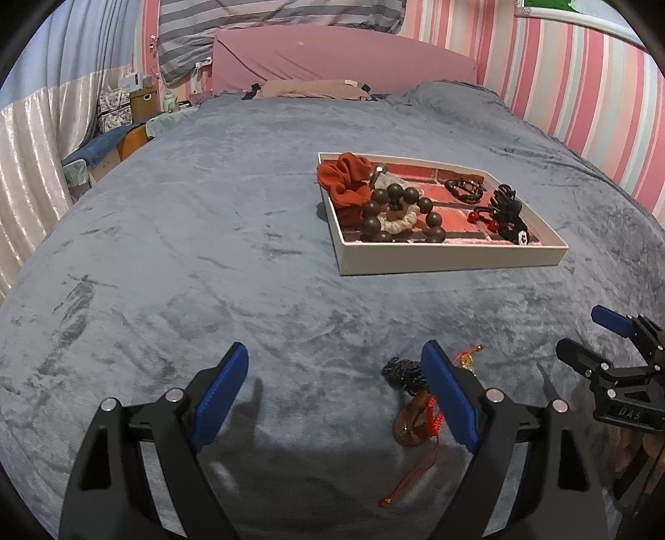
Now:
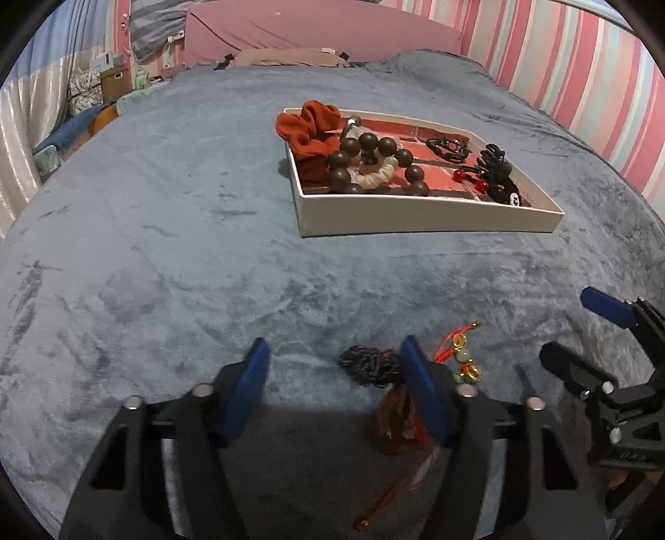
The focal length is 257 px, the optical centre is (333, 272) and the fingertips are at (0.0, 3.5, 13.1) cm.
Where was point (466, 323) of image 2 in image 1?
[472, 346]
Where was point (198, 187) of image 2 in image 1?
[246, 225]
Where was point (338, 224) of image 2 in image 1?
[371, 267]
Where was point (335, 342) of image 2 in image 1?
[369, 358]
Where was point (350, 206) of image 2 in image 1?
[382, 252]
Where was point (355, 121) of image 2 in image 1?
[382, 169]
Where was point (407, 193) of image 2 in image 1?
[427, 238]
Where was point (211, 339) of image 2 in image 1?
[270, 355]
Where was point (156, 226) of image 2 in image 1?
[212, 258]
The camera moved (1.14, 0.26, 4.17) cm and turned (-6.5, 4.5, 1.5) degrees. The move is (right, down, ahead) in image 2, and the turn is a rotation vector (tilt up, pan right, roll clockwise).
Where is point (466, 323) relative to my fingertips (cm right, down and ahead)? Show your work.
Same point in image 1: (472, 346)
Lens distortion: too large to triangulate
Estimated depth ≈ 14.5 cm
Right of the camera ≈ 8.4 cm
Down from the camera ≈ 3.2 cm
From the fingertips = (right, down, depth) − fingertips = (8.4, 3.2, 14.5) − (0.0, 3.5, 13.1) = (8.4, -0.3, 1.4) cm
Between the fingers? no
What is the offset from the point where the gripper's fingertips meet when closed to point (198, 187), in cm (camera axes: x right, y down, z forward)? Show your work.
Same point in image 1: (246, 225)
Lens distortion: too large to triangulate
Estimated depth ≈ 21.0 cm
Right of the camera ≈ -12.8 cm
Down from the camera ≈ -8.0 cm
From the fingertips = (right, down, depth) − fingertips = (-12.8, -8.0, 21.0) − (0.0, 3.5, 13.1) = (-12.8, -11.5, 7.9) cm
Between the fingers? no
